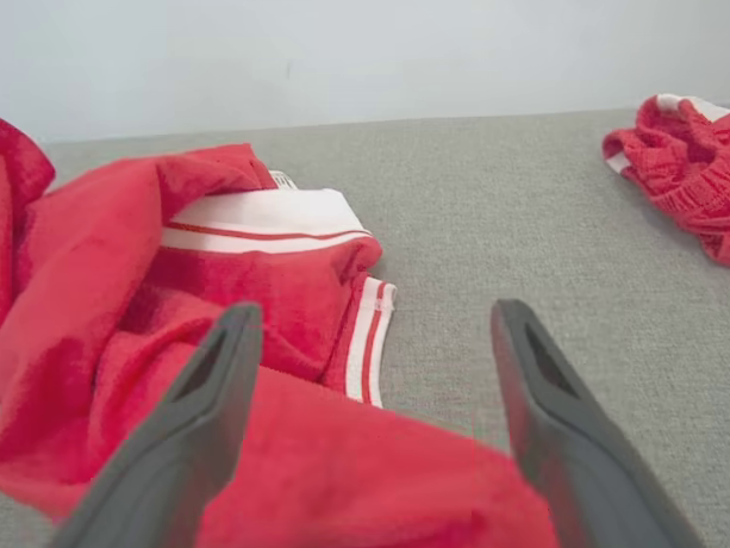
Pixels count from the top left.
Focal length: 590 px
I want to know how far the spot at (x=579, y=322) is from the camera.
Its depth is about 27.5 cm.

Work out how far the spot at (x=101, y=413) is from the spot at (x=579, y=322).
Best guess: 20.9 cm.

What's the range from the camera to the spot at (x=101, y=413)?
It's roughly 20.4 cm from the lens.

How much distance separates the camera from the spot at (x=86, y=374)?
Roughly 21.6 cm from the viewpoint.

